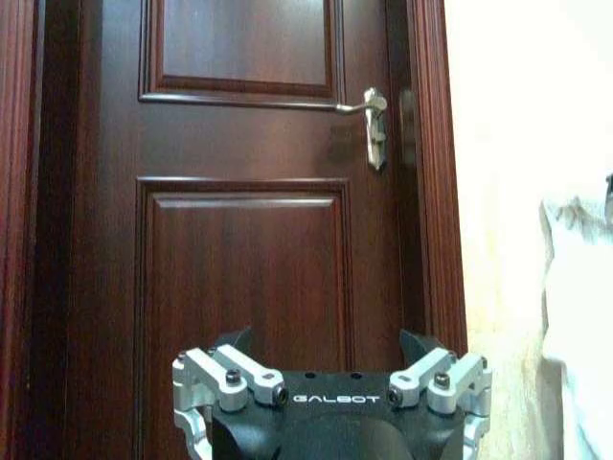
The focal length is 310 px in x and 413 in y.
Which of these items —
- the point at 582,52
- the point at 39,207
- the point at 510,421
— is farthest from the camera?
the point at 582,52

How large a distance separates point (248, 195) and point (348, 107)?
0.258 metres

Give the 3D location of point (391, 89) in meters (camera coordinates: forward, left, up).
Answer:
(0.733, -0.188, 0.255)

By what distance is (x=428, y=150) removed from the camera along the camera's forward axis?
623 millimetres

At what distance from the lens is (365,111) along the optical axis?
717mm

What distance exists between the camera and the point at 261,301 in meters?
0.646

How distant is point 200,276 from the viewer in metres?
0.626

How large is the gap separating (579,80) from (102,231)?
3.588 feet

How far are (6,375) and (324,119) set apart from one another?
0.645 meters

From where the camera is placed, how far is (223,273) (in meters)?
0.636

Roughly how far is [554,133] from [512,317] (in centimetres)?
34.2

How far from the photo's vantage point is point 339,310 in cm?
67.5

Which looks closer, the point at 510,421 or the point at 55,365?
the point at 55,365

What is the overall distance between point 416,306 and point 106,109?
0.697 metres

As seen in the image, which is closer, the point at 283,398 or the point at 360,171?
the point at 283,398

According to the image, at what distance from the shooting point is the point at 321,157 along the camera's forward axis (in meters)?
0.698

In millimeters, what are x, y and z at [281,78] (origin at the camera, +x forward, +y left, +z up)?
(698, 70, 262)

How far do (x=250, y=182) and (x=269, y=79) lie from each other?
0.184m

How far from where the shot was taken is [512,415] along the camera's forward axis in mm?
618

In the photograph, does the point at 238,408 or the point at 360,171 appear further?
the point at 360,171

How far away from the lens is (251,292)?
64.3 centimetres

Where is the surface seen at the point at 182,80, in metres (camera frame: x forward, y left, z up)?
(0.656, 0.276, 0.243)

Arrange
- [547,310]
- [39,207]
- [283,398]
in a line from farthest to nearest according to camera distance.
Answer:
1. [547,310]
2. [39,207]
3. [283,398]
